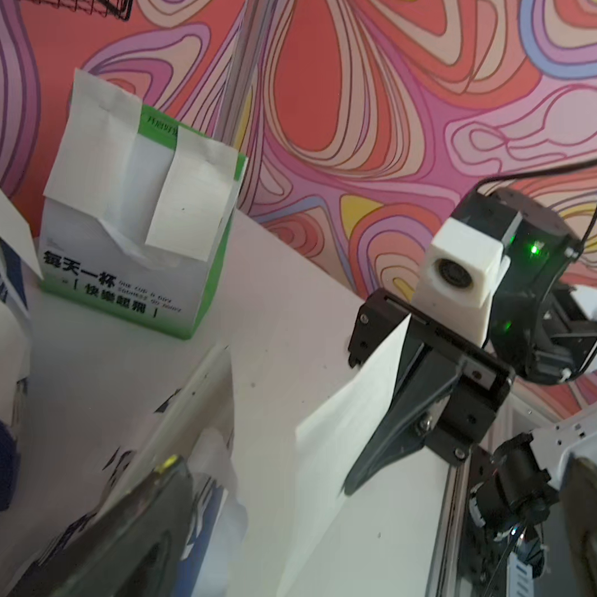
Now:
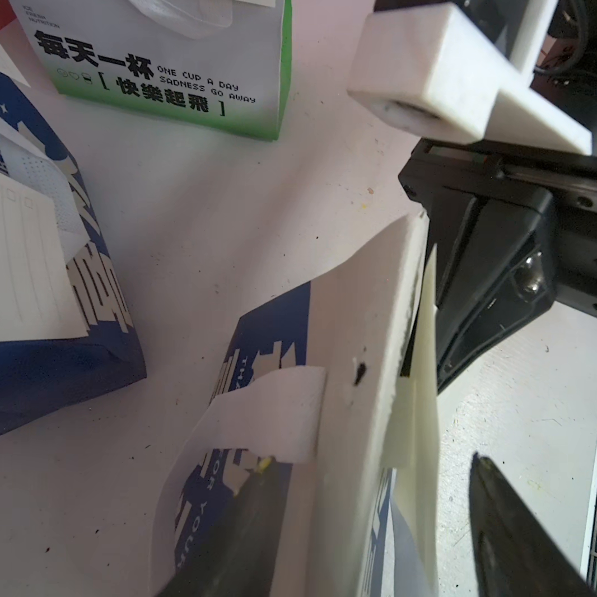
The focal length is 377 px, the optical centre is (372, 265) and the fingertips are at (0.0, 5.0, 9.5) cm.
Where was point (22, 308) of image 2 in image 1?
out of view
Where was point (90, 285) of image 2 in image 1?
[13, 408]
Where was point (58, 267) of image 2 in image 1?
[15, 378]
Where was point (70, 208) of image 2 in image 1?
[27, 350]
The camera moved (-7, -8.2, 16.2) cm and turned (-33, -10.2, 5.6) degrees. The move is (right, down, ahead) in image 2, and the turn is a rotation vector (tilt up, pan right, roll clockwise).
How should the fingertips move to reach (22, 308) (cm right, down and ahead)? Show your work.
In image 1: out of view, so can't triangulate
Estimated depth ≈ 15.6 cm
Right of the camera = (x − centre x) × depth ÷ focal length = (22 − 372) × 15.6 ÷ 377 = -14.5 cm
Down from the camera = (y − centre y) × depth ÷ focal length = (308 − 265) × 15.6 ÷ 377 = 1.8 cm
Offset = (right, down, depth) − fingertips = (-14.5, 1.8, 15.6) − (0.0, 5.0, 9.5) = (-14.5, -3.2, 6.1) cm
Would closing now pinch that exact spot? no
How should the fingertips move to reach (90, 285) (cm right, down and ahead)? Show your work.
In image 1: (13, 408)
Lens distortion: small, but non-square pixels can throw off triangulation
Estimated depth ≈ 24.0 cm
Right of the camera ≈ -18.1 cm
Down from the camera ≈ 1.2 cm
Offset = (right, down, depth) − fingertips = (-18.1, 1.2, 24.0) − (0.0, 5.0, 9.5) = (-18.1, -3.8, 14.5) cm
Would closing now pinch that exact spot? no
